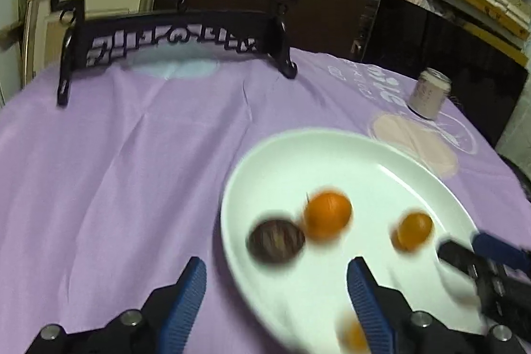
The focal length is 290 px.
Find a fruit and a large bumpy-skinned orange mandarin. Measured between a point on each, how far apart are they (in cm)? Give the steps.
Fruit: at (413, 231), depth: about 23.5 cm
Large bumpy-skinned orange mandarin: at (329, 209), depth: about 21.8 cm
Offset in the image plane: about 8.4 cm
Depth offset = 23.5 - 21.8 = 1.7 cm
Distance = sqrt(offset in the image plane^2 + depth offset^2) = sqrt(8.4^2 + 1.7^2) = 8.6 cm
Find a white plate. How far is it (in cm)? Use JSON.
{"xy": [300, 300], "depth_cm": 19.7}
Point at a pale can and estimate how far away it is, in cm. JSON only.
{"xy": [432, 87], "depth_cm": 46.3}
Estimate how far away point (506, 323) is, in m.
0.097
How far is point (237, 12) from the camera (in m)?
0.420
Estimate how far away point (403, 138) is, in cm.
41.3
